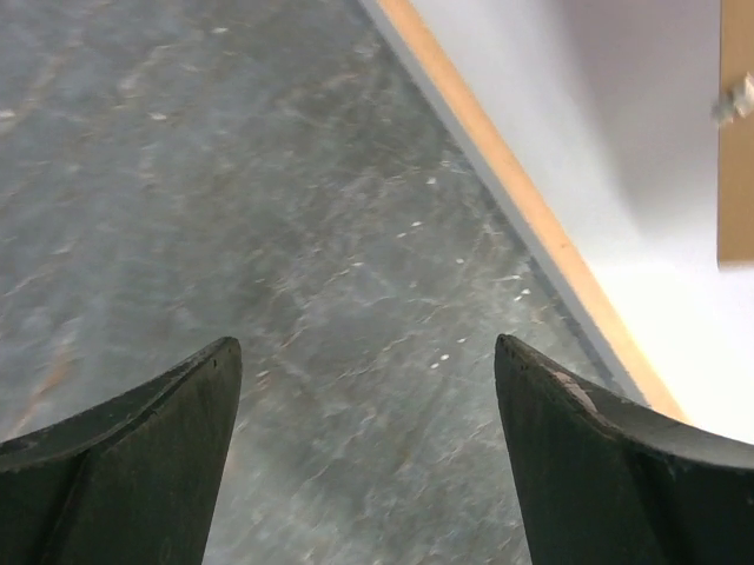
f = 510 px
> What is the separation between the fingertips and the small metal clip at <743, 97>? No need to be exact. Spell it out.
seventeen centimetres
